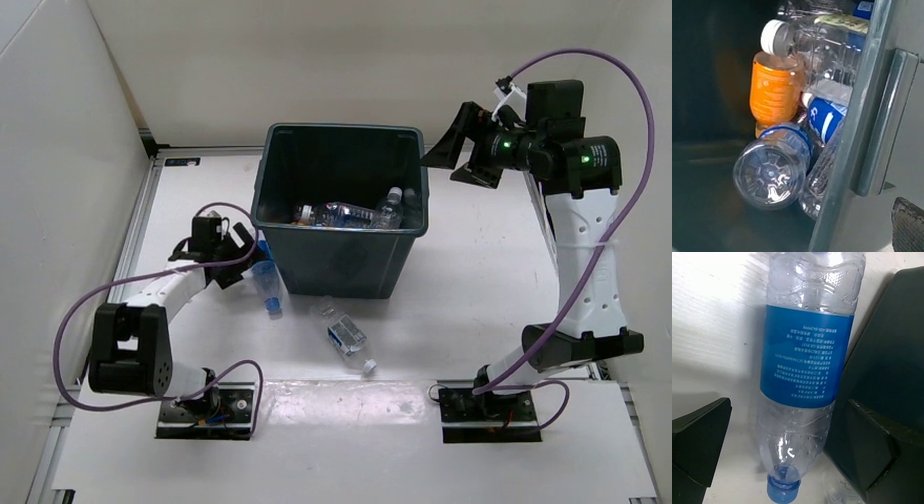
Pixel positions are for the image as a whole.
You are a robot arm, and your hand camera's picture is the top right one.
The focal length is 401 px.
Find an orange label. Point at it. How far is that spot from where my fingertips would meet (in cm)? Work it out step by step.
Where the fingertips would meet: pixel (780, 204), depth ≈ 14.9 cm
Orange label: pixel (776, 94), depth ≈ 48.5 cm
Ahead = object depth - fingertip depth = 48.5 - 14.9 = 33.6 cm
Right of the fingertips ≈ -1.8 cm
Down from the fingertips ≈ -9.6 cm
Straight-line distance = √(ahead² + right² + down²) = √(33.6² + (-1.8)² + (-9.6)²) = 35.0 cm
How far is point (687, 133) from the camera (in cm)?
48.0
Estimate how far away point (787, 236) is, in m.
0.333
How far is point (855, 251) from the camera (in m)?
0.248
